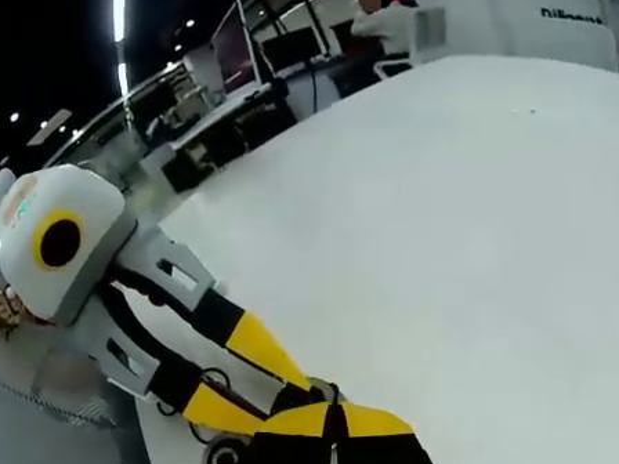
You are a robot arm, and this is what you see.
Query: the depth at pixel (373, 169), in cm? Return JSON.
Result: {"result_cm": 33}
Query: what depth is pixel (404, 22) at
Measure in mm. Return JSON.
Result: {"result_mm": 1424}
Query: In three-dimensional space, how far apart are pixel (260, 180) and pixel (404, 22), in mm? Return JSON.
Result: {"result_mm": 1712}
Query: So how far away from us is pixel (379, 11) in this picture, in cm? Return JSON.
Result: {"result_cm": 146}
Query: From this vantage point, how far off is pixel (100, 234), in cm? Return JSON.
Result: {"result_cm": 12}
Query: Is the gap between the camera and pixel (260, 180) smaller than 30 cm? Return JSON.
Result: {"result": false}
